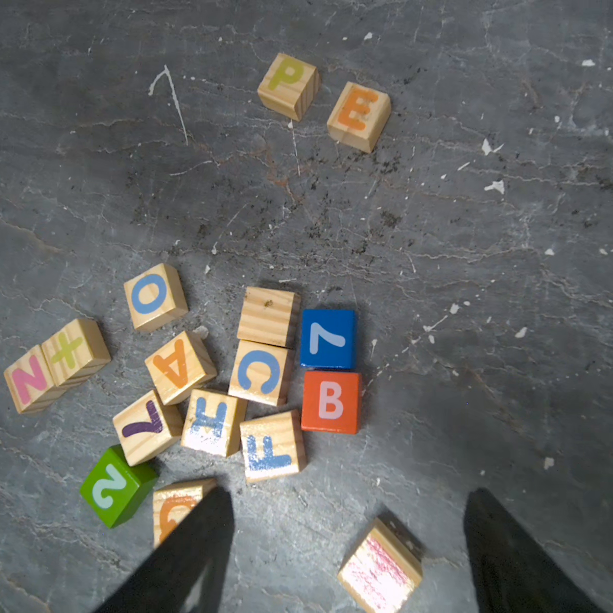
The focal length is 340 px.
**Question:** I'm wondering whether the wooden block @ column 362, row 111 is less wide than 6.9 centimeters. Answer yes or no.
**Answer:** yes

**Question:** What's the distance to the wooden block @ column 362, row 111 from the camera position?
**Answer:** around 0.208 meters

